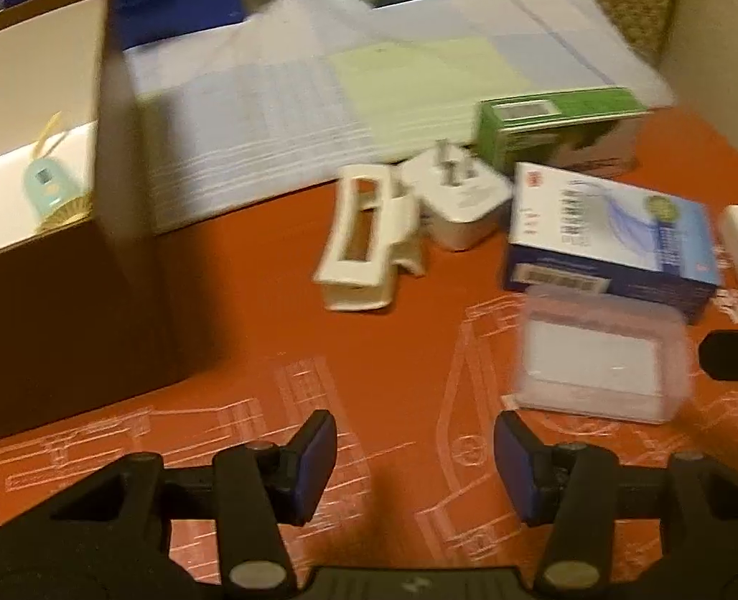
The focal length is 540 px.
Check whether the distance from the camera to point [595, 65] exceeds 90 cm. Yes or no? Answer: no
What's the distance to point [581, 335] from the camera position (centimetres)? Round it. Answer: 26
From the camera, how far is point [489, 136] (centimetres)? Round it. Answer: 30
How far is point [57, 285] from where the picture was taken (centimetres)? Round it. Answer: 17
